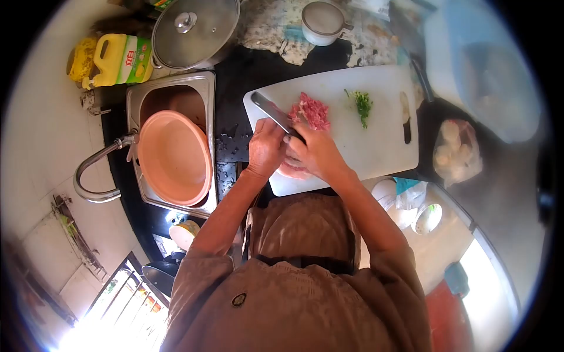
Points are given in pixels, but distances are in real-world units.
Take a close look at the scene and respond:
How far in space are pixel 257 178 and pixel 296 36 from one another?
358 mm

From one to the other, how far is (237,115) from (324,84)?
228 mm

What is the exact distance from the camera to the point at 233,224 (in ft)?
1.151

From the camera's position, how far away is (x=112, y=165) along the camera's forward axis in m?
0.517

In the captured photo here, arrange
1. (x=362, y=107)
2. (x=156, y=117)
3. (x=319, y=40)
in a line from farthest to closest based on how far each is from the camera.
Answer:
1. (x=156, y=117)
2. (x=362, y=107)
3. (x=319, y=40)

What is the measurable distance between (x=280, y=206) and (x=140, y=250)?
781 millimetres

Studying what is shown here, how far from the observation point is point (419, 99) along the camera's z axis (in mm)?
329

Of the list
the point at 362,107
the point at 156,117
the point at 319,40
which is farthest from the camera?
the point at 156,117

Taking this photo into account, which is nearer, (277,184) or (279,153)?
(279,153)

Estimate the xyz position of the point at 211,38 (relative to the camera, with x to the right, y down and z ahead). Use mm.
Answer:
(-163, -369, 330)

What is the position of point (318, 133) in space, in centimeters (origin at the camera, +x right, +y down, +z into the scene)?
(7.9, -8.8, 31.4)

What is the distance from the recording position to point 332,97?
0.373 metres

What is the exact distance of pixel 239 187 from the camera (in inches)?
14.89

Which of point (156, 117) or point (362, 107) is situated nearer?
point (362, 107)

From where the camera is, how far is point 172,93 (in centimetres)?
55.0

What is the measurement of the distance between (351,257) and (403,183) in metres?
0.649

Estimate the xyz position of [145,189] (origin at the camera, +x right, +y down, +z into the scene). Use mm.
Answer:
(-528, 29, 599)

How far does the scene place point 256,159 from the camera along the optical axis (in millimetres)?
380

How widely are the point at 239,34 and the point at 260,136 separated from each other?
25.8cm

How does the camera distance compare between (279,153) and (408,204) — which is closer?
(279,153)

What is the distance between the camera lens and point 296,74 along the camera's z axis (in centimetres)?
36.9

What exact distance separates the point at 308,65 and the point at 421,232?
1.444m

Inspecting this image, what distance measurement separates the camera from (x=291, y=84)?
37.5cm
